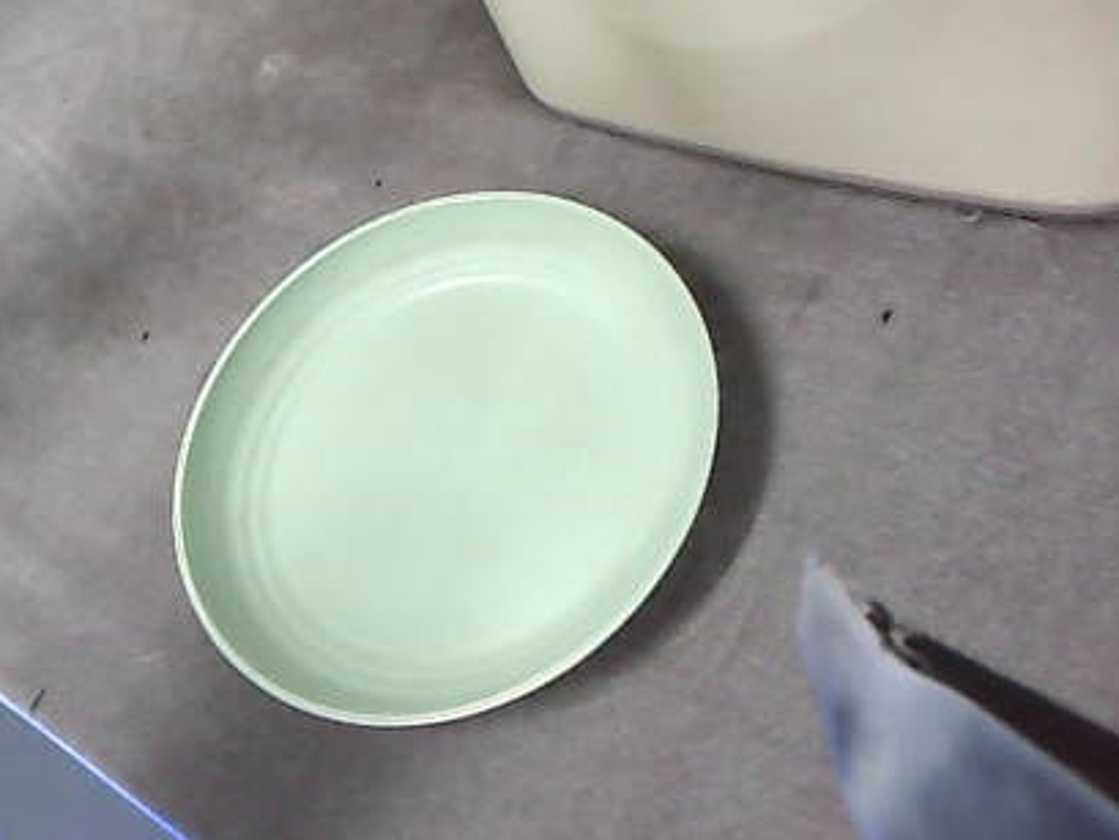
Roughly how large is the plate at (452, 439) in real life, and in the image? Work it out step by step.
True span ≈ 19.6 cm
Edges: (238, 667), (655, 249)
Span in pixels = √((655 − 238)² + (667 − 249)²) = 590 px
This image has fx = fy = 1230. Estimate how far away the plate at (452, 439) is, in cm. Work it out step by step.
Depth = focal length × true span / span in pixels = 1230 × 19.6 / 590 = 40.9 cm
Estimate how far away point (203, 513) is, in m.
0.45
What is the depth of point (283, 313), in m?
0.47
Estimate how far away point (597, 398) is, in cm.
40.8
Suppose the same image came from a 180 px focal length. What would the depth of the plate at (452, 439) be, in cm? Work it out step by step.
Depth = focal length × true span / span in pixels = 180 × 19.6 / 590 = 6.0 cm
